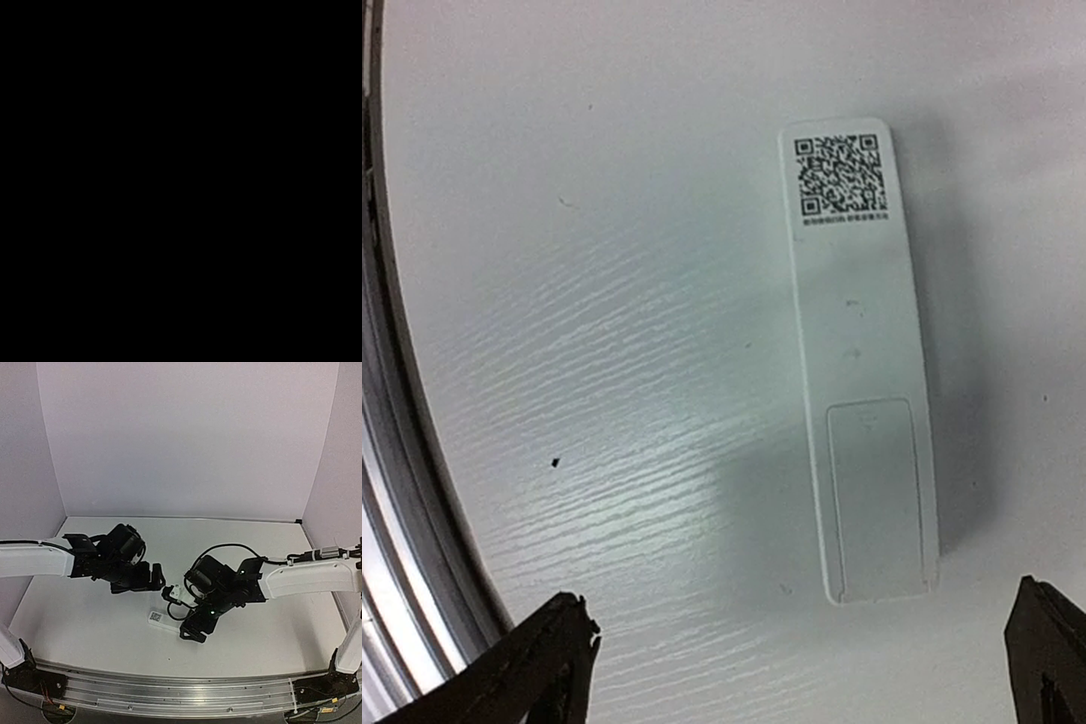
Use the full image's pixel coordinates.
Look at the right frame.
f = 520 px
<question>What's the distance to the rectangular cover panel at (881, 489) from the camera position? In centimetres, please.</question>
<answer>14.3 cm.</answer>
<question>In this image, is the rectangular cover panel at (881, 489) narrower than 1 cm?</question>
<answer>No.</answer>
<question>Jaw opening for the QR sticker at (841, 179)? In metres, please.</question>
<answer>0.024 m.</answer>
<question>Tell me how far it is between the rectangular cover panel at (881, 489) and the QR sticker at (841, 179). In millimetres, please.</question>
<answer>91 mm.</answer>
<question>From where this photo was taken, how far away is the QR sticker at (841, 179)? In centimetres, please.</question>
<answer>14.7 cm.</answer>
